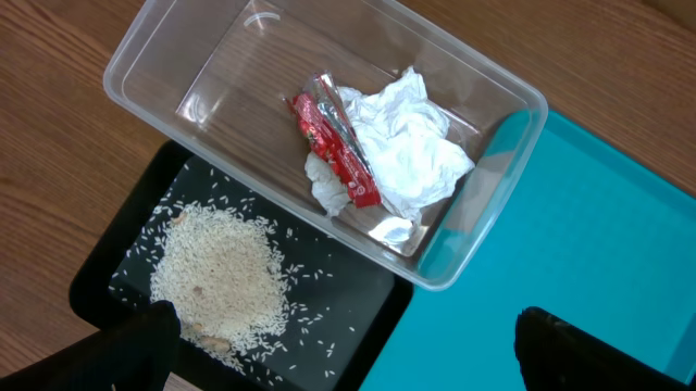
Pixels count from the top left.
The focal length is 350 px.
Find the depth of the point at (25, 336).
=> 34.3 centimetres.
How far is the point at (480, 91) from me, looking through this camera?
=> 32.6 centimetres.
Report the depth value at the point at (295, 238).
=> 36.1 centimetres.
